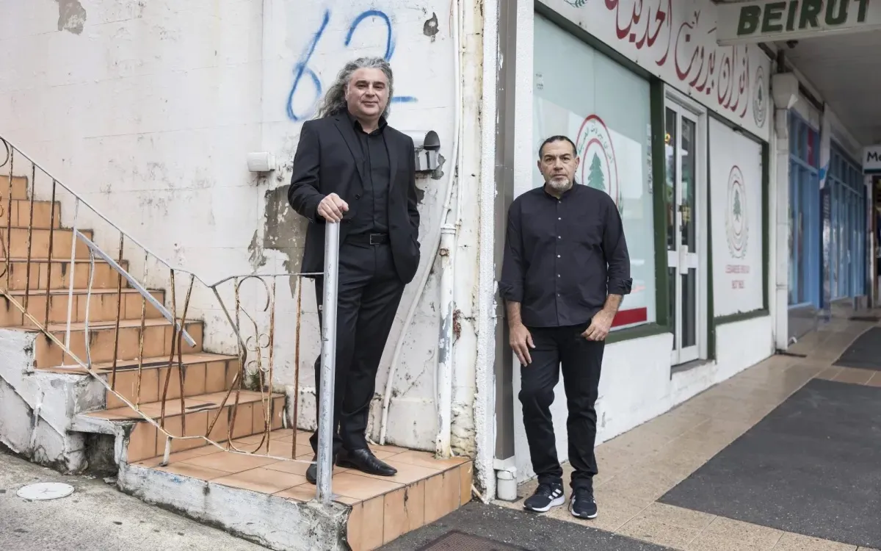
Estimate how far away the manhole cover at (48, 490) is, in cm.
344.5
